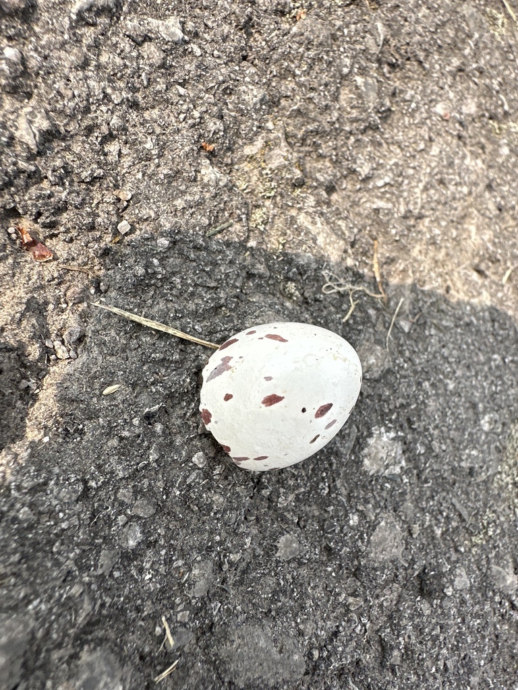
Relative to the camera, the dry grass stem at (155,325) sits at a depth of 8.1cm.
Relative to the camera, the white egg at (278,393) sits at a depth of 7.0cm.
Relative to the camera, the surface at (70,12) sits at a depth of 7.9cm.
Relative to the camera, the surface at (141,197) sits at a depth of 8.2cm.
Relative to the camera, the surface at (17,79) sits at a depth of 7.6cm.
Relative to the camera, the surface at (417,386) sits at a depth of 9.3cm.
